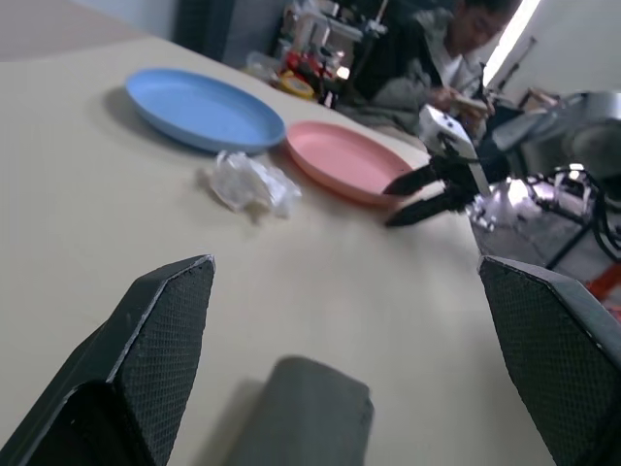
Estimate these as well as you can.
1. Determine the distance from pixel (429, 138) to pixel (179, 299). In centimeters, please. Digits only.
36.6
2. Tell me how far into the scene pixel (329, 309) sits, measured from the camera. In centimeters, please. Digits only.
29.5
3. Let me check the distance from pixel (253, 126) to pixel (405, 81). In centimeters, please. Digits only.
85.8
4. How far is pixel (617, 142) away from pixel (89, 95)? In centimeters, please. Digits only.
54.1
5. Need depth of pixel (617, 142) from the camera. In centimeters, please. Digits only.
34.1
6. What's nearer the camera in this picture, pixel (429, 138) or pixel (179, 299)?
pixel (179, 299)
7. Which object lies further away from the lens, pixel (405, 81) or pixel (89, 95)?
pixel (405, 81)
